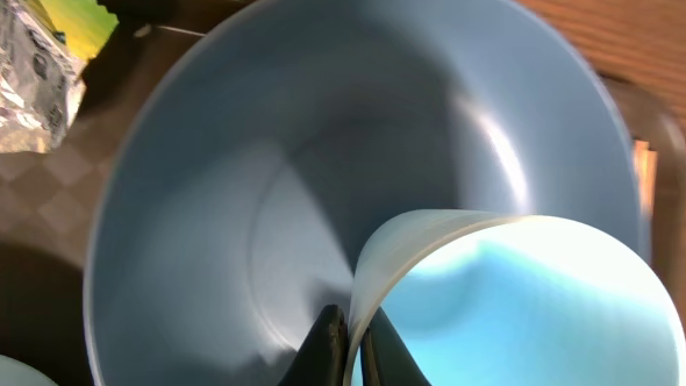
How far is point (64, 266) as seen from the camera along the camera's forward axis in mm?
140

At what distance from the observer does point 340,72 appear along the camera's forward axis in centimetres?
15.8

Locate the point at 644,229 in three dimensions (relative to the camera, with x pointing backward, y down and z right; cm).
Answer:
(-15.2, 1.5, 12.6)

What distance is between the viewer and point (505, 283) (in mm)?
139

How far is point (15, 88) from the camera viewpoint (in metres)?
0.10

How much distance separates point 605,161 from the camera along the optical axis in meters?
0.15

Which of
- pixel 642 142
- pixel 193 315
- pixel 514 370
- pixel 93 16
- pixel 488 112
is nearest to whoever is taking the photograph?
pixel 93 16

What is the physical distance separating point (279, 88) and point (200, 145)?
38 mm

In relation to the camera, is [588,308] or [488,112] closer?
[588,308]

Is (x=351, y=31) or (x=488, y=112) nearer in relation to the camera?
(x=351, y=31)

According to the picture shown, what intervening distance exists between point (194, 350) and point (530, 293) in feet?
0.40

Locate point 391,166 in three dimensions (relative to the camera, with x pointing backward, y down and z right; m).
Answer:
(-0.173, -0.012, 0.022)

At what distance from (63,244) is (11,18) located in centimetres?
8.5

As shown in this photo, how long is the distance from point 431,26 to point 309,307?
12.6 cm

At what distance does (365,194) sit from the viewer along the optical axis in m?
0.17

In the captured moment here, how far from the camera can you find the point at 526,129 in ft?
0.54

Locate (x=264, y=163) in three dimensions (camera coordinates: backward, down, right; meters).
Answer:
(-0.157, -0.012, -0.032)

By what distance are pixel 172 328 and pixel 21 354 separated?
0.192 ft

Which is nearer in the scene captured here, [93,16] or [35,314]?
[93,16]

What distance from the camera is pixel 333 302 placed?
168 mm

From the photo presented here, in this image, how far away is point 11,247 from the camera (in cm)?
13.5

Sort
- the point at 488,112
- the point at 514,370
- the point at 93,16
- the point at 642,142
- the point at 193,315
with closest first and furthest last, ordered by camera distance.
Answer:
the point at 93,16 < the point at 514,370 < the point at 193,315 < the point at 488,112 < the point at 642,142

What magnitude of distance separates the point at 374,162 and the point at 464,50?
59 mm
